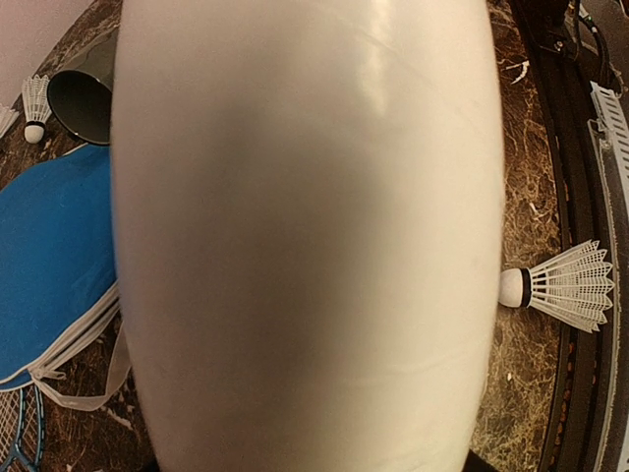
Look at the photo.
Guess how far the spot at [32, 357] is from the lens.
189mm
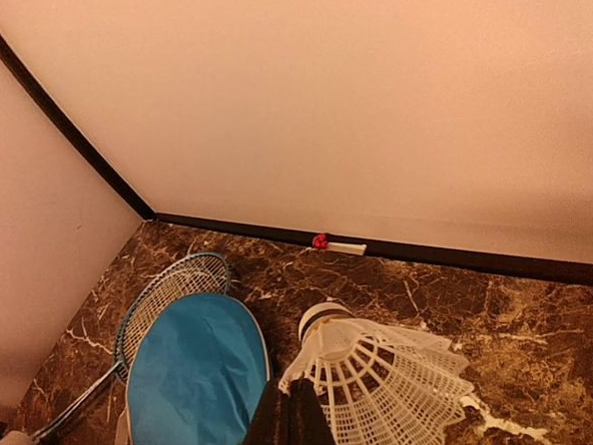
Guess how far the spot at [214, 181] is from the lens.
550mm
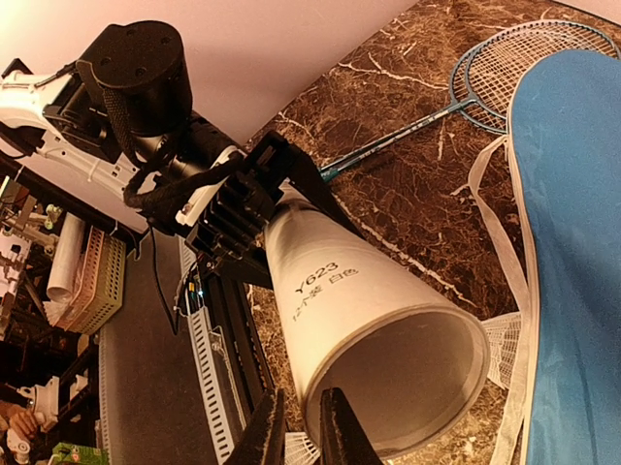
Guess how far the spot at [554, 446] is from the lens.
163mm
